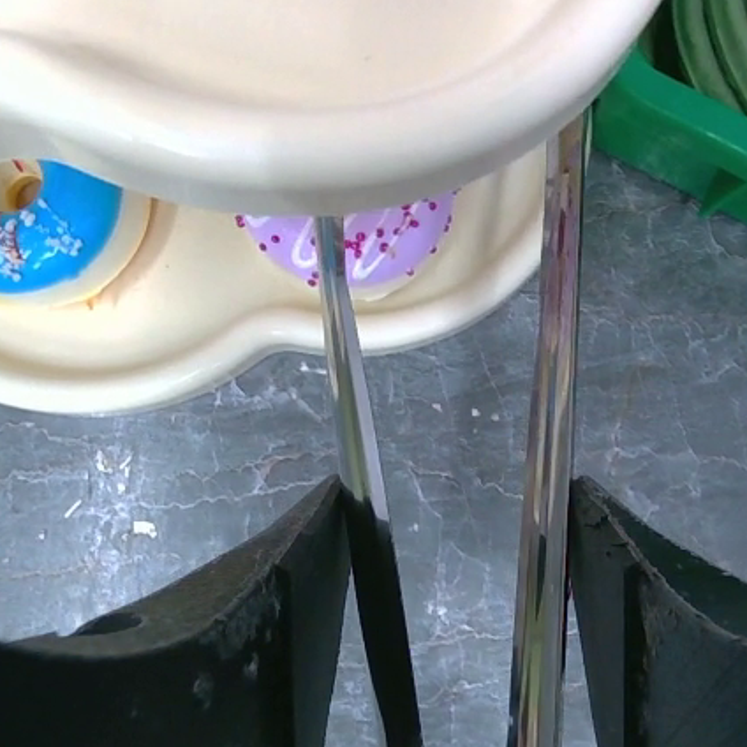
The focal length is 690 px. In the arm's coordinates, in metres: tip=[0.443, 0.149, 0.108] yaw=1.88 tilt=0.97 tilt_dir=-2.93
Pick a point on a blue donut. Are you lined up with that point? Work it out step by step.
Blue donut: pixel (34, 249)
Going straight down, the gripper lands at: (422, 483)
Gap right in the picture: about -0.113 m
Gap up in the picture: about 0.068 m
Picture right, in the arm's axes = (cos(yaw), sin(yaw)) = (cos(1.88), sin(1.88)) = (-0.304, 0.953)
Picture up, in the arm's axes = (-sin(yaw), cos(yaw)) = (-0.953, -0.304)
Move = gap right * picture right + gap up * picture up = -0.113 * (-0.304, 0.953) + 0.068 * (-0.953, -0.304) = (-0.030, -0.128) m
Target = tip + move = (0.443, 0.149) + (-0.030, -0.128) = (0.413, 0.021) m
Length of the move = sqrt((-0.030)^2 + (-0.128)^2) = 0.131 m
Lined up (within 0.02 m)? 0.131 >= 0.02, so no
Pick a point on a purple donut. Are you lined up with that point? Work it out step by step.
Purple donut: pixel (390, 242)
Going straight down, the gripper lands at: (422, 483)
Gap right in the picture: about -0.013 m
Gap up in the picture: about 0.072 m
Picture right, in the arm's axes = (cos(yaw), sin(yaw)) = (cos(1.88), sin(1.88)) = (-0.304, 0.953)
Picture up, in the arm's axes = (-sin(yaw), cos(yaw)) = (-0.953, -0.304)
Move = gap right * picture right + gap up * picture up = -0.013 * (-0.304, 0.953) + 0.072 * (-0.953, -0.304) = (-0.065, -0.034) m
Target = tip + move = (0.443, 0.149) + (-0.065, -0.034) = (0.378, 0.115) m
Length of the move = sqrt((-0.065)^2 + (-0.034)^2) = 0.073 m
Lined up (within 0.02 m)? 0.073 >= 0.02, so no
